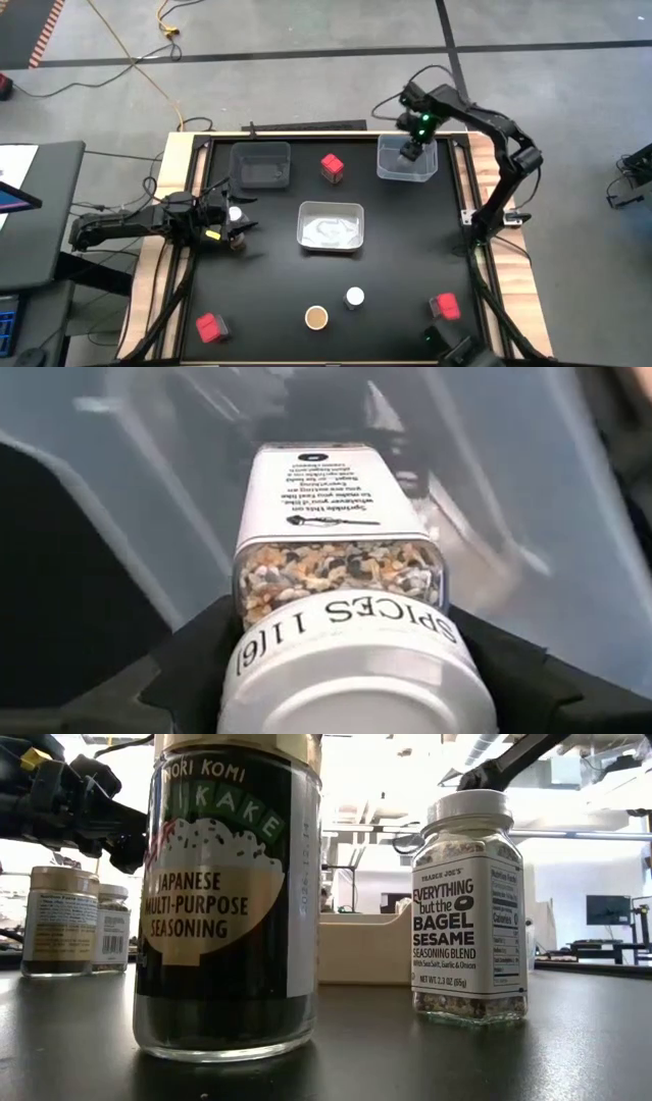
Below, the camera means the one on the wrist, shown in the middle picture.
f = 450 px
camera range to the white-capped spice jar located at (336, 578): 8.7 centimeters
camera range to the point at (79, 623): 22.0 centimeters
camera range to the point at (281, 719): 7.0 centimeters
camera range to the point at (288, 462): 13.2 centimeters
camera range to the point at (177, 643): 7.8 centimeters
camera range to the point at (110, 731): 4.4 centimeters
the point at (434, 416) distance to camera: 18.8 centimeters
